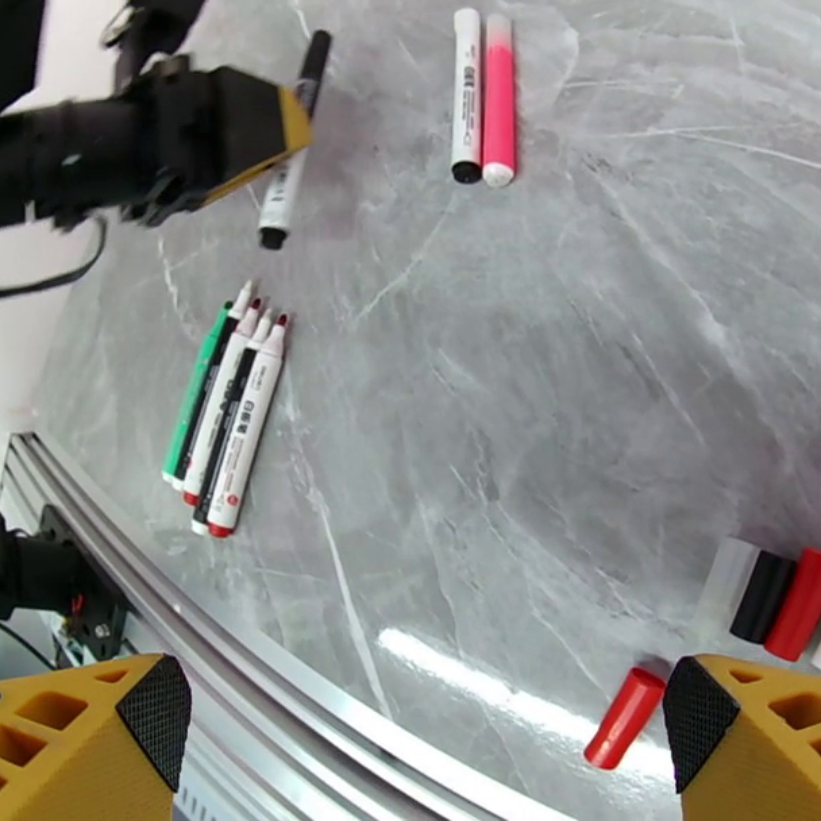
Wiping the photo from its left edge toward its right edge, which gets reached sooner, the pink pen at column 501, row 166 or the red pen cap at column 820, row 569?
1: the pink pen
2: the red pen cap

1: the pink pen

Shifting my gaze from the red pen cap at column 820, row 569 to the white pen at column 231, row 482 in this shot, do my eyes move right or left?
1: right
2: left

2: left

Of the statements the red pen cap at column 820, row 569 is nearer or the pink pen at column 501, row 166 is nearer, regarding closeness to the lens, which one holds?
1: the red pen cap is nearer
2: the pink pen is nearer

1: the red pen cap is nearer

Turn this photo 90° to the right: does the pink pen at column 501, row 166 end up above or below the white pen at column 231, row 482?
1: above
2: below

2: below

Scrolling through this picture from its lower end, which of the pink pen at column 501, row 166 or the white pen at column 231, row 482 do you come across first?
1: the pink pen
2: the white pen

2: the white pen

